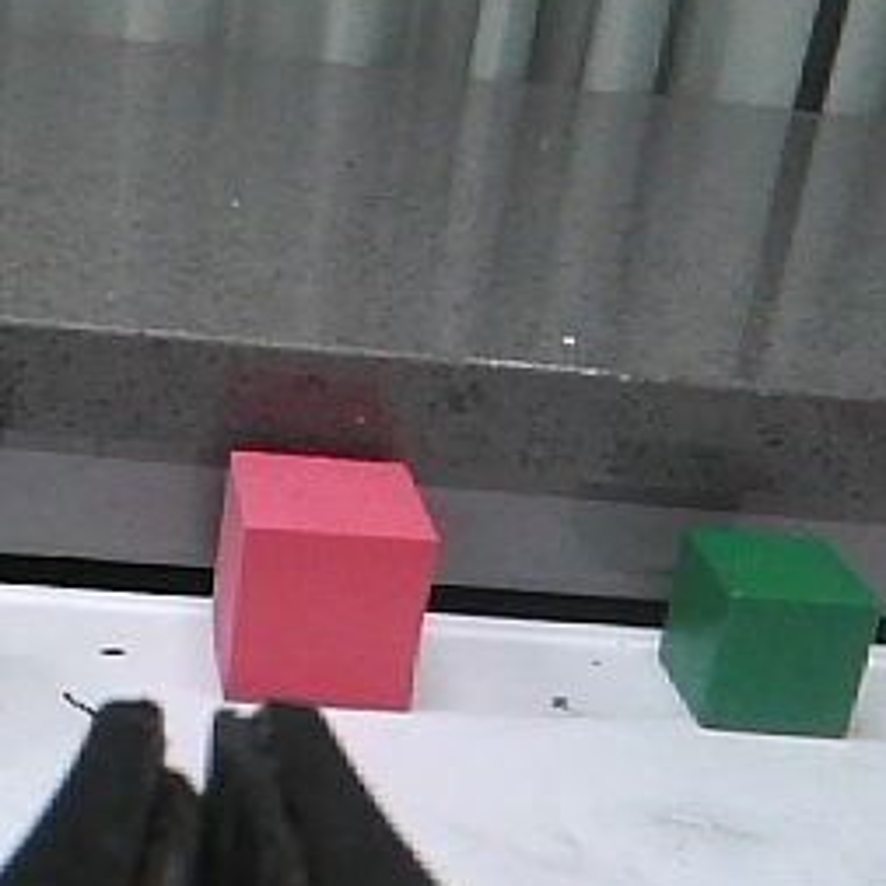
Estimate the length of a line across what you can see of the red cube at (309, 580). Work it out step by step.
True size ≈ 6.4 cm
Edges: (220, 573), (429, 590)
Apparent size = √((429 - 220)² + (590 - 573)²) = 210 px
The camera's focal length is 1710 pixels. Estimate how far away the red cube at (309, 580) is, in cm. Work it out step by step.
Depth = focal length · true size / apparent size = 1710 · 6.4 / 210 = 52.1 cm
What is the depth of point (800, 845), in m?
0.49
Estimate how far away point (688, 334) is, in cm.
62.9
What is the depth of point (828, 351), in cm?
63.0
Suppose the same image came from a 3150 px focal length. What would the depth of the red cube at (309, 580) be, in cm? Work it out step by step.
Depth = focal length · true size / apparent size = 3150 · 6.4 / 210 = 96.0 cm
